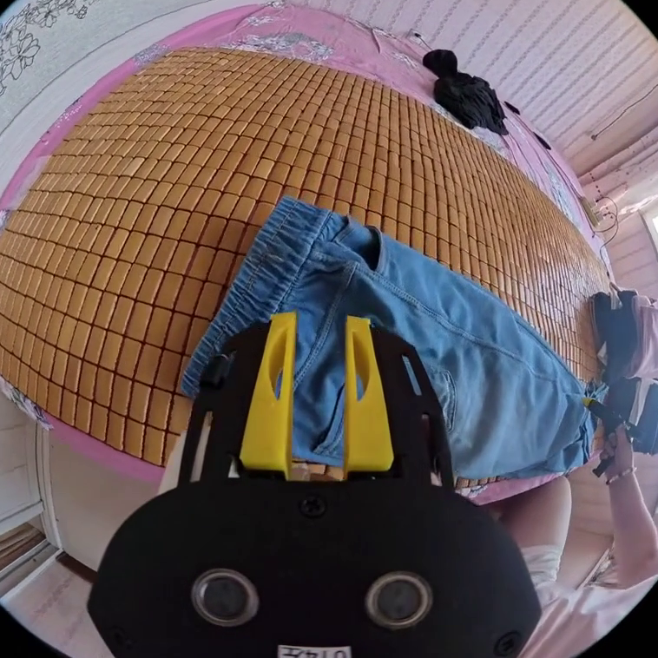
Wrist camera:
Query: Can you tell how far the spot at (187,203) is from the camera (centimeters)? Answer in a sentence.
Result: That's 25.1cm.
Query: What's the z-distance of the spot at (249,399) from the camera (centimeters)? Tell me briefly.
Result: Looks like 7.7cm.
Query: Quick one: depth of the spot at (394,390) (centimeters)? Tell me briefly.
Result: About 8.3cm.
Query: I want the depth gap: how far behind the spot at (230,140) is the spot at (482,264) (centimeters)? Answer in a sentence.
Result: The spot at (482,264) sits 9.1cm further back.
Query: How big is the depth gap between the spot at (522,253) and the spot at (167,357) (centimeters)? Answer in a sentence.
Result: It's 22.4cm farther away.
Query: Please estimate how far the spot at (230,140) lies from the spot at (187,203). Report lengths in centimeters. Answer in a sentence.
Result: It comes to 14.0cm.
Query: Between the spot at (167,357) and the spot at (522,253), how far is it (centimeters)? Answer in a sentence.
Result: It comes to 68.8cm.
